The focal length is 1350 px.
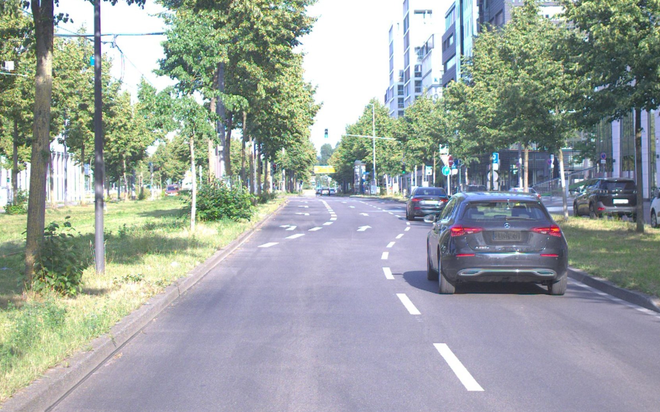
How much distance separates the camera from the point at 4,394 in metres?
8.67

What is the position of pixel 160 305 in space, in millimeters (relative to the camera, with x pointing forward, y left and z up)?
(15364, 1923, -1126)

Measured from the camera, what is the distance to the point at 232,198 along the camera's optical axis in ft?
148

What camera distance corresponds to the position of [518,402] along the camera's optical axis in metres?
9.79

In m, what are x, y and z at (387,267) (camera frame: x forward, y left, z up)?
(24.21, -1.02, -1.10)

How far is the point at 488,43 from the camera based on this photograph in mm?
64613

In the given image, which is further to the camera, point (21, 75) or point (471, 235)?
point (21, 75)

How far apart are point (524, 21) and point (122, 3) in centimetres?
3938

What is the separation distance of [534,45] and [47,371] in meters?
37.9

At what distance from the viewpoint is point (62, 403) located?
30.3ft

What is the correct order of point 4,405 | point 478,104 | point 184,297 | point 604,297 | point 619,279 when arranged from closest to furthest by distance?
point 4,405, point 184,297, point 604,297, point 619,279, point 478,104

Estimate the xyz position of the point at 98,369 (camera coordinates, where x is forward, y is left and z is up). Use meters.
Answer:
(10.75, 1.84, -1.30)

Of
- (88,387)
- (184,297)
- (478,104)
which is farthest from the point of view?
(478,104)

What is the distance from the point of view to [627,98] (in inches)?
1326

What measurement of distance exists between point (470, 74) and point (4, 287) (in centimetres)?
4925

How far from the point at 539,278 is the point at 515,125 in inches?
1427

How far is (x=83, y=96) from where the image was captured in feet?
247

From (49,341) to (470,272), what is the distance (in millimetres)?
8039

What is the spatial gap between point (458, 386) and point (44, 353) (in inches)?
127

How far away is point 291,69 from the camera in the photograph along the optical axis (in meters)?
54.2

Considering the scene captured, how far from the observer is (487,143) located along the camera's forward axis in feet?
218

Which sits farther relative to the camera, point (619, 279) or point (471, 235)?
point (619, 279)

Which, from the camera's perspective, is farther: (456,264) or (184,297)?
(456,264)
